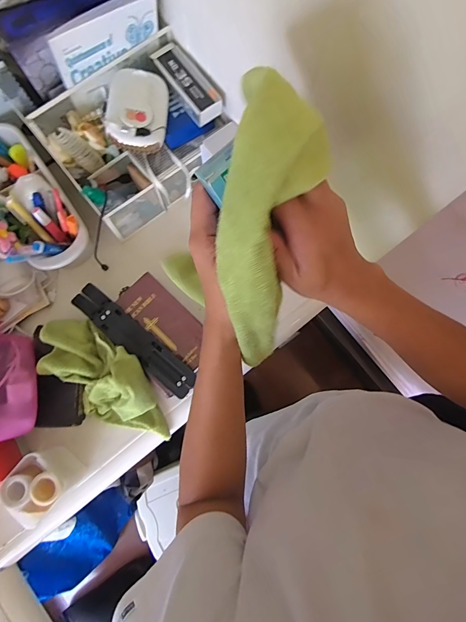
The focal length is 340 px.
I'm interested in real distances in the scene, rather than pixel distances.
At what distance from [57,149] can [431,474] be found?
602mm

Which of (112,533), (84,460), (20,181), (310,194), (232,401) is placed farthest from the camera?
(112,533)

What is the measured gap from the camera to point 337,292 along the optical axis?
289 millimetres

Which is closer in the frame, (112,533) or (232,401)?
(232,401)

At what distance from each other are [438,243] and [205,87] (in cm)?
72.8

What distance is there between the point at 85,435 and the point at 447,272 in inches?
37.21

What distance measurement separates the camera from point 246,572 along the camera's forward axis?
0.794 feet

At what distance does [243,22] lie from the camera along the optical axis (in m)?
0.444

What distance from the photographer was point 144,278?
0.573 metres

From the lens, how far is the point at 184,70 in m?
0.505

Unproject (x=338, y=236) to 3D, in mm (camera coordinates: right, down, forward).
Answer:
(82, -58, 267)

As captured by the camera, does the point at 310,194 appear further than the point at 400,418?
No

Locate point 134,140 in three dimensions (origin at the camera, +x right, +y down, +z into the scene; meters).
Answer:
(-0.136, -0.236, 0.481)

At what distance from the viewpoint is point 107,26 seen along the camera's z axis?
0.451 m

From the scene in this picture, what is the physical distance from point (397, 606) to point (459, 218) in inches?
37.81

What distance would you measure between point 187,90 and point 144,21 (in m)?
0.101

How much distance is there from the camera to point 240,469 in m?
0.364

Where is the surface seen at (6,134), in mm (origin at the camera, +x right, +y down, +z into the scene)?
(-345, -268, 528)

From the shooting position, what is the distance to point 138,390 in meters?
0.514

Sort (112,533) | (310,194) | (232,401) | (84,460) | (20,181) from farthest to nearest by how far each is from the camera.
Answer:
(112,533) > (84,460) > (20,181) > (232,401) > (310,194)

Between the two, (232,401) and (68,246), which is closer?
(232,401)

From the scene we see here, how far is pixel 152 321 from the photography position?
552 mm

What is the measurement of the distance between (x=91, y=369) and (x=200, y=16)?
1.673ft
